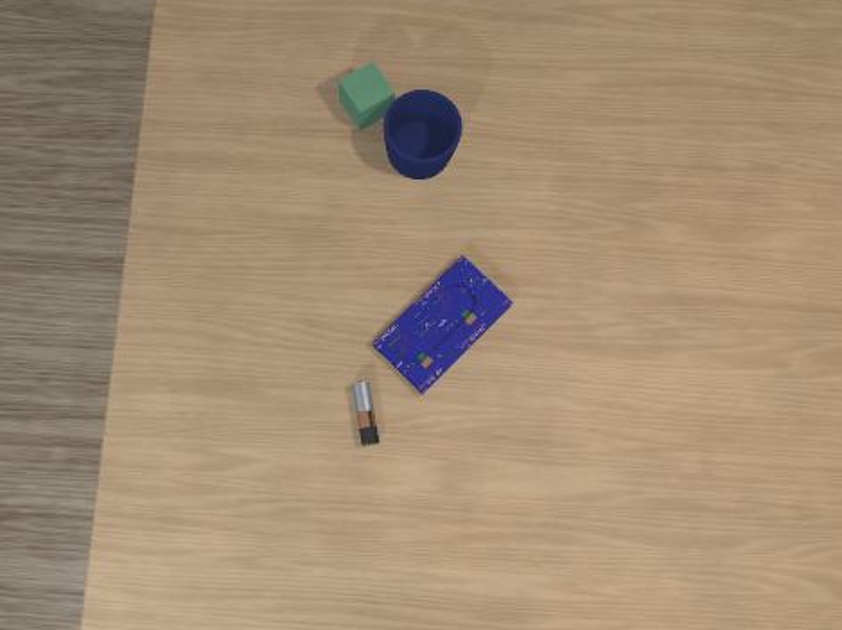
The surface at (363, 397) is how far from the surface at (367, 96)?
25 centimetres
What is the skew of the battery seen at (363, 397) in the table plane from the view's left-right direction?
80 degrees
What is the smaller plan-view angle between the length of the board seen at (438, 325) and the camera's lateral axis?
46 degrees
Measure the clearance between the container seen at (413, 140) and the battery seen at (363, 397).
18 centimetres
